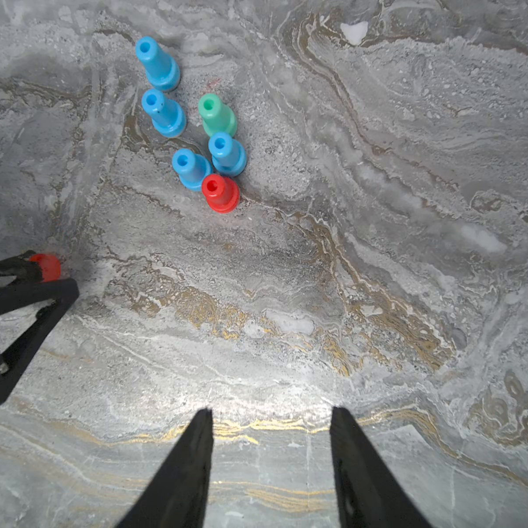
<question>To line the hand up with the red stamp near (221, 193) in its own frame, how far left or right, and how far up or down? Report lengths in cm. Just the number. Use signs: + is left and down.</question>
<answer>(3.9, -3.3)</answer>
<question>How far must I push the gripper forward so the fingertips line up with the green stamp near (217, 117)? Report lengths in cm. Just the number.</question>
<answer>16.8</answer>
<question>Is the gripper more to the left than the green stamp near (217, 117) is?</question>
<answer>no</answer>
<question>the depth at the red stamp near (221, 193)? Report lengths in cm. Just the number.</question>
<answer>20.7</answer>
